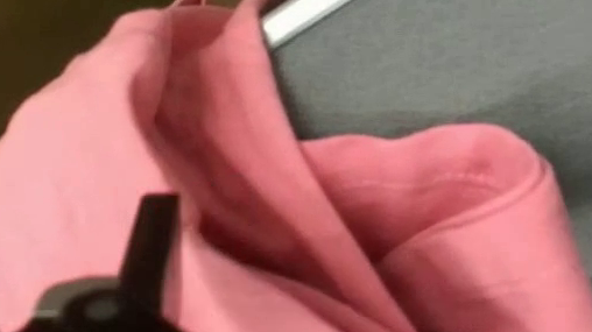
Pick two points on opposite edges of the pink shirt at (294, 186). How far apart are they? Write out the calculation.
Real span ~ 14.3 cm
Opposite edges: (14, 117), (577, 257)
Span in pixels = sqrt((577 - 14)**2 + (257 - 117)**2) = 580 px
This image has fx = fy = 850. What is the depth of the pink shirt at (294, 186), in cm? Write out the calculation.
Depth = focal length * real span / span in pixels = 850 * 14.3 / 580 = 21.0 cm
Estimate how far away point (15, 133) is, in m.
0.232
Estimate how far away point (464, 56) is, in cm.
18.7
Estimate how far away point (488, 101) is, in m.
0.188
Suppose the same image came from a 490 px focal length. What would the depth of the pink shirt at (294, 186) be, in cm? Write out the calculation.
Depth = focal length * real span / span in pixels = 490 * 14.3 / 580 = 12.1 cm
